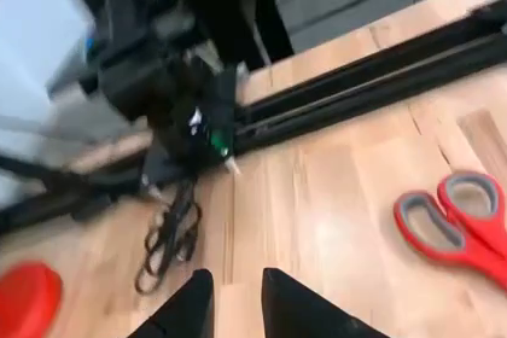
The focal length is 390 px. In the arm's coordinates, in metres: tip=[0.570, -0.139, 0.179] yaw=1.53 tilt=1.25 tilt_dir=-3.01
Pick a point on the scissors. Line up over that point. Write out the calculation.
Scissors: at (483, 251)
Where the gripper would land: below the image
Error right in the image ≈ 0.110 m
Error up in the image ≈ 0.105 m
Image right, in the arm's axes = (cos(yaw), sin(yaw)) = (cos(1.53), sin(1.53)) = (0.041, 0.999)
Image up, in the arm's axes = (-sin(yaw), cos(yaw)) = (-0.999, 0.041)
Move = error right × image right + error up × image up = 0.110 × (0.041, 0.999) + 0.105 × (-0.999, 0.041) = (-0.100, 0.114) m
New position = tip + move = (0.570, -0.139) + (-0.100, 0.114) = (0.470, -0.025) m
Distance to move = √((-0.100)² + 0.114²) = 0.152 m
Lined up before moving (within 0.02 m)? 0.152 ≥ 0.02, so no
